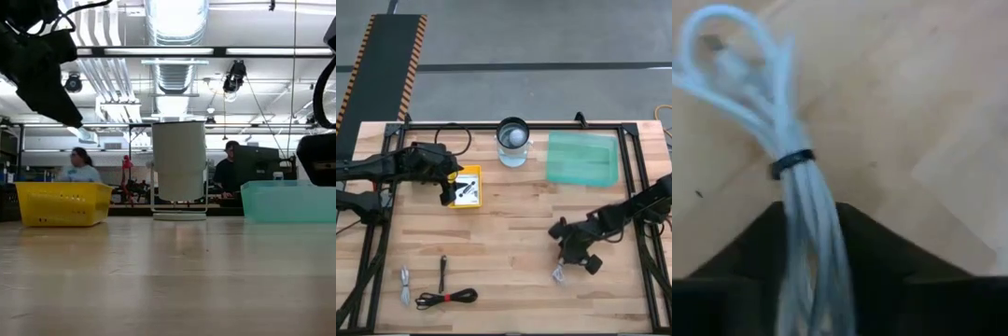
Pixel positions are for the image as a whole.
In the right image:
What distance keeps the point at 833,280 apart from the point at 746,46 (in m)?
0.092

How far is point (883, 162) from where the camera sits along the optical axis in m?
0.122

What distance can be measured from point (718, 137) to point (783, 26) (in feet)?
0.186

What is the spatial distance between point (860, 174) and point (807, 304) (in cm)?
5.0

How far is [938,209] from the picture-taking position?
0.122 metres

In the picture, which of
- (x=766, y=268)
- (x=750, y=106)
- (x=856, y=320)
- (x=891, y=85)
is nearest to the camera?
(x=766, y=268)

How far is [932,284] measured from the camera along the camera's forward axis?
0.171 ft

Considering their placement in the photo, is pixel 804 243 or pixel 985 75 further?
pixel 985 75

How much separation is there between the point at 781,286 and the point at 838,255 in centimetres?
2.0

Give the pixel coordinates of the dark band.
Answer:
(793, 161)

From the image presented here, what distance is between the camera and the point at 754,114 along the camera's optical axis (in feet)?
0.342

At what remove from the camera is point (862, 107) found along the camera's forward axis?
0.126 metres

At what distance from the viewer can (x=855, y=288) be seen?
0.086 metres

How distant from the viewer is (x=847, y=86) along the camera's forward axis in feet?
0.416

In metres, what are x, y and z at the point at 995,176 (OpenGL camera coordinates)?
(0.060, -0.003, -0.131)

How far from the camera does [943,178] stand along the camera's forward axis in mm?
126

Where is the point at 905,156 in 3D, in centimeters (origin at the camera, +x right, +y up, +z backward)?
(2.4, 0.5, -12.5)

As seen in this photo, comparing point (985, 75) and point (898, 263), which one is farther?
point (985, 75)
